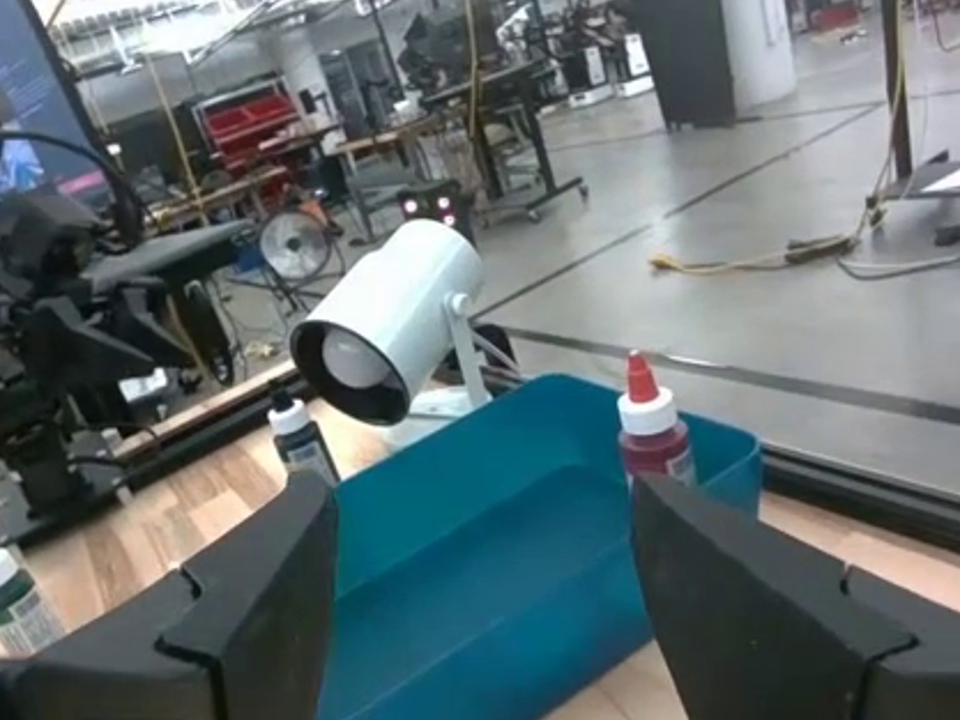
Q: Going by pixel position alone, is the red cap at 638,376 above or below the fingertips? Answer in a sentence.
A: The red cap at 638,376 appears above the fingertips in the photo.
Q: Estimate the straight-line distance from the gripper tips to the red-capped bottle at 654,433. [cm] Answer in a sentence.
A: The distance from the fingertips to the red-capped bottle at 654,433 is 28.8 cm.
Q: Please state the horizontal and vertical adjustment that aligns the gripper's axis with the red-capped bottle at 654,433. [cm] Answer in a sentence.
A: The in-plane displacement from the gripper axis to the red-capped bottle at 654,433 amounts to 11.0 cm right and 10.5 cm down.
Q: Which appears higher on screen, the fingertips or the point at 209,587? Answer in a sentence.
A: In the picture, the fingertips appear higher than the point at 209,587.
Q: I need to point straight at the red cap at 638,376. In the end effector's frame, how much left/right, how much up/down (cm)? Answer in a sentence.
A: The sideways and vertical offset from the gripper's axis to the red cap at 638,376 is 10.1 cm right and 7.7 cm down.
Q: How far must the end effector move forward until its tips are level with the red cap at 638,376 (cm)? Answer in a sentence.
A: The approach depth from the fingertips to the red cap at 638,376 is about 25.4 cm.
